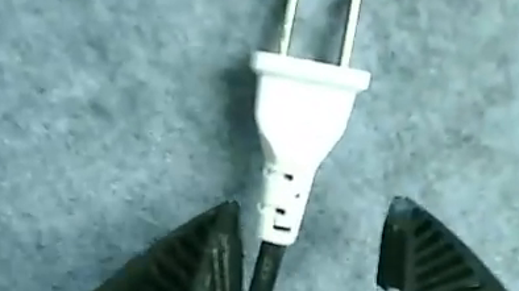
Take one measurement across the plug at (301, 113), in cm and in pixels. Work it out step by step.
Physical span: about 1.8 cm
Endpoints: (257, 92), (343, 133)
Span in the image = sqrt((343 - 257)^2 + (133 - 92)^2) = 95 px
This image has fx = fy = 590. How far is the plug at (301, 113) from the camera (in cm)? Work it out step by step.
Depth = focal length * physical span / span in the image = 590 * 1.8 / 95 = 11.2 cm
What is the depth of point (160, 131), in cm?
12.9
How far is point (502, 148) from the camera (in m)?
0.133
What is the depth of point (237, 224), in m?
0.119
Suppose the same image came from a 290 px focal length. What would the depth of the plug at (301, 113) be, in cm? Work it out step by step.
Depth = focal length * physical span / span in the image = 290 * 1.8 / 95 = 5.5 cm
